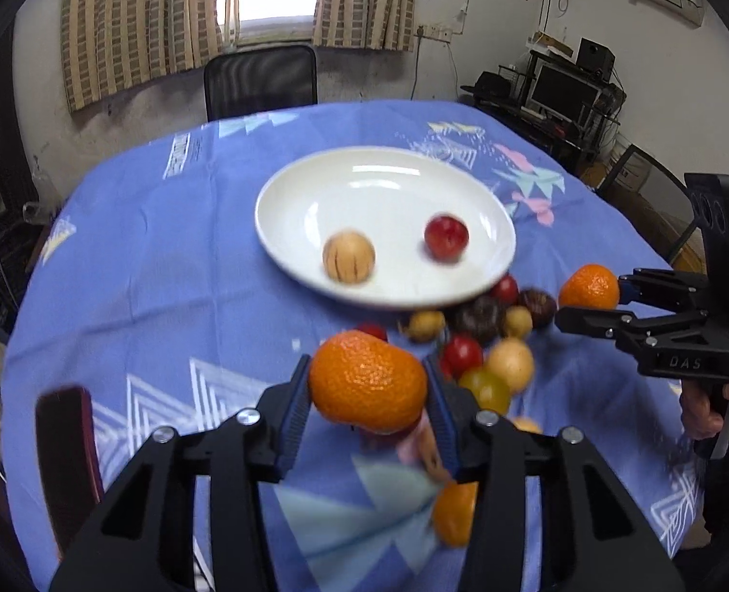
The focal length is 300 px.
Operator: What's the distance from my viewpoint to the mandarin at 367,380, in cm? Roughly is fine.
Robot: 10
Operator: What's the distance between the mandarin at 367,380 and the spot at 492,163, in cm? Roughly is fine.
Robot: 48
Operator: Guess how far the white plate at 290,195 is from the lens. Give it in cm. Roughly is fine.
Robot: 30
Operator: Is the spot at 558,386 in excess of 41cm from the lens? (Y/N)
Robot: N
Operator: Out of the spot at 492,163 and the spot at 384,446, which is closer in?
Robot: spot at 384,446
